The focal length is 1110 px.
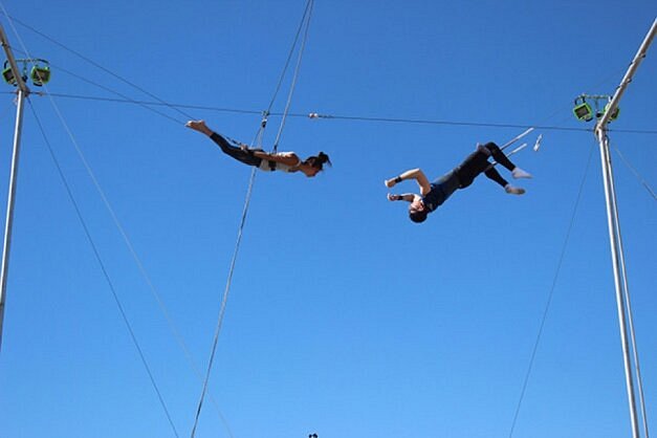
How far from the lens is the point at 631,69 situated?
1466cm

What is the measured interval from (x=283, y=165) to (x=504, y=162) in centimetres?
263

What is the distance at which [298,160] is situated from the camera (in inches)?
513

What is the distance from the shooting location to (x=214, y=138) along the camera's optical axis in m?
12.7

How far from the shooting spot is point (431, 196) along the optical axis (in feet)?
42.2

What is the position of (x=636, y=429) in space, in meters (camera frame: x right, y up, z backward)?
(4.06, -2.77, -14.59)

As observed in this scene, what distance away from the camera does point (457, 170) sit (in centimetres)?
1323

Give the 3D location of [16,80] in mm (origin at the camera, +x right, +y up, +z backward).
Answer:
(-4146, 1844, -14711)

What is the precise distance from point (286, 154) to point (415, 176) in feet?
5.01

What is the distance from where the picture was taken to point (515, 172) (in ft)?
43.4

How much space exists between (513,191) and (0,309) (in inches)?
251

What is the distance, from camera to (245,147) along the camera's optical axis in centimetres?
1282

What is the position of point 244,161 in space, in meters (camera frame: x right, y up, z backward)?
(-0.98, 0.67, -12.91)

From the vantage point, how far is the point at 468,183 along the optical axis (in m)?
13.3

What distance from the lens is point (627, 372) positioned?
587 inches
